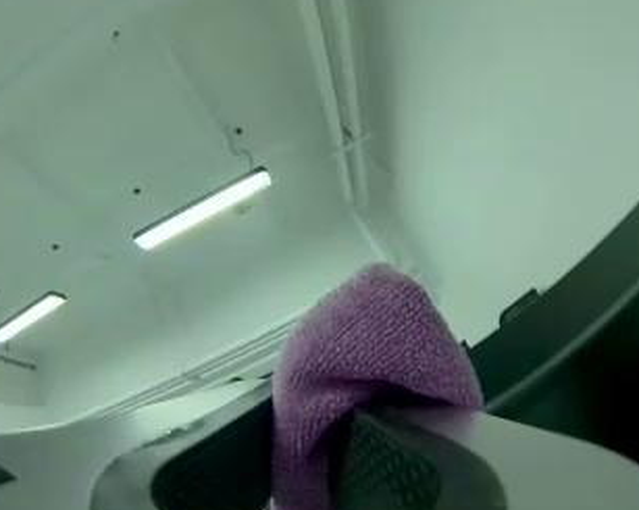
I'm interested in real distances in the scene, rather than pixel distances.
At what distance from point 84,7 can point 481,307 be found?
12.273ft

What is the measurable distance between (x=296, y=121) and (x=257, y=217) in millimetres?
1228

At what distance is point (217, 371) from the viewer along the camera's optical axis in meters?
3.245

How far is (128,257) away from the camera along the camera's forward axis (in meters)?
3.122

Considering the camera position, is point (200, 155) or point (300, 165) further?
point (300, 165)

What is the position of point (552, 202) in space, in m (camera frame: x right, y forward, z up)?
(1.112, 1.300, 0.231)

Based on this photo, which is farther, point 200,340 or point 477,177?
point 200,340

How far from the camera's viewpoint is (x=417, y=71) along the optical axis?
169.7 centimetres

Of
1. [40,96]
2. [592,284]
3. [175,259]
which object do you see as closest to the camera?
[592,284]

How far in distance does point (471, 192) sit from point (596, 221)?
35.59 inches

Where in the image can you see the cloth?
[369, 369]

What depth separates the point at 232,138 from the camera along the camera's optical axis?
2592mm

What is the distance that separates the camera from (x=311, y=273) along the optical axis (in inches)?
139.00

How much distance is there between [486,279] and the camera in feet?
7.778

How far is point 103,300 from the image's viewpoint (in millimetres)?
3460

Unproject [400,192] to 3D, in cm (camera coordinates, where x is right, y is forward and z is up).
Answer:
(82.6, 309.5, 62.6)

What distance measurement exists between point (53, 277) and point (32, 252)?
0.480 m

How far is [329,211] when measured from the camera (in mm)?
3734
